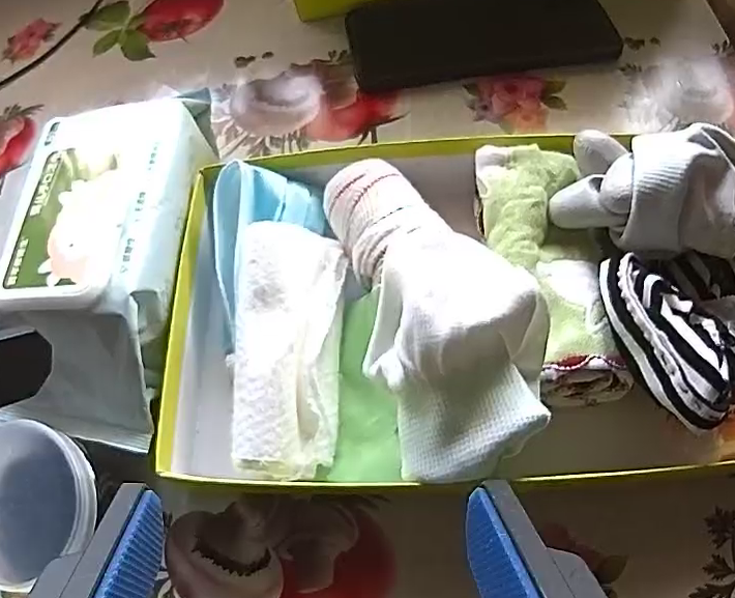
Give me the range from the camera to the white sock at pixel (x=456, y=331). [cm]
Estimated at 20.3 centimeters.
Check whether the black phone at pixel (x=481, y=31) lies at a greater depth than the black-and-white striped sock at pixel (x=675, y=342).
yes
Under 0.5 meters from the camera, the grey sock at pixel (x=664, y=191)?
yes
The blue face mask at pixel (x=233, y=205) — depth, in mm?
Looks like 277 millimeters.
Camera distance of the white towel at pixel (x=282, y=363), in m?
It's 0.244 meters away.
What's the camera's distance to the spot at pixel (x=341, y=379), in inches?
Roughly 10.4 inches from the viewpoint.
